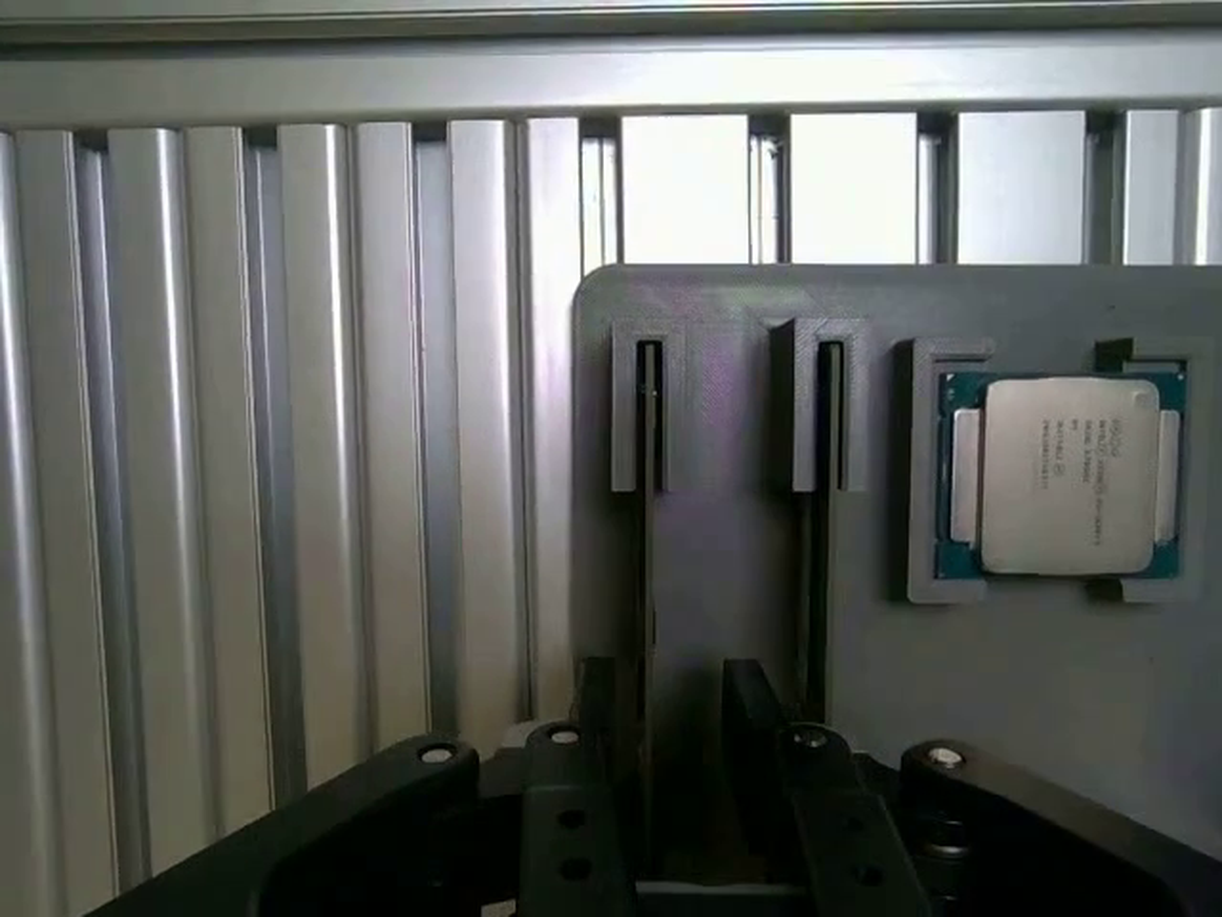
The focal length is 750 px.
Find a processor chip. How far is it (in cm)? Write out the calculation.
Pixel: (1072, 440)
Edges: (1070, 377), (1070, 574)
Span in pixels = 574 - 377 = 197 px
Actual span ≈ 4.2 cm
Depth = focal length · actual span / span in pixels = 750 · 4.2 / 197 = 16.0 cm
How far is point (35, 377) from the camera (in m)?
0.181
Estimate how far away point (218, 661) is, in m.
0.184
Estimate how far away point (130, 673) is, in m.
0.186
